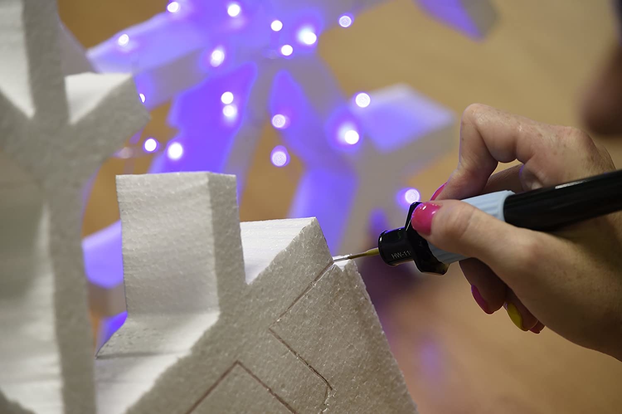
From the image, the width of the white tool grip at 482,205 is estimated at 1.9 centimeters.
From the look of it, the white tool grip at 482,205 is 35.0 centimeters from the camera.
